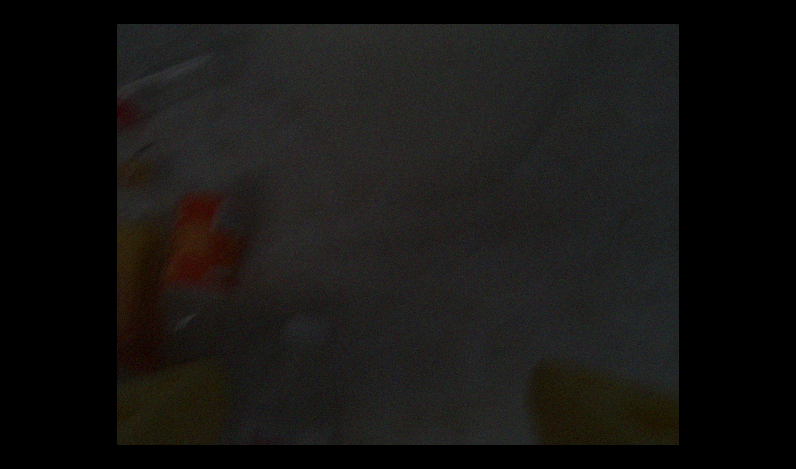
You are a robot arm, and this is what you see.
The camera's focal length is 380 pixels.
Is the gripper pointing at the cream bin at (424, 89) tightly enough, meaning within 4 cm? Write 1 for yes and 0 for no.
0
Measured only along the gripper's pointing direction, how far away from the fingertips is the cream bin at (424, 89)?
15 cm
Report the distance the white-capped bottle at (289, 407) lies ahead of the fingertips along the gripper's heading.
13 cm
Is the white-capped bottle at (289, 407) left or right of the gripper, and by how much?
left by 6 cm
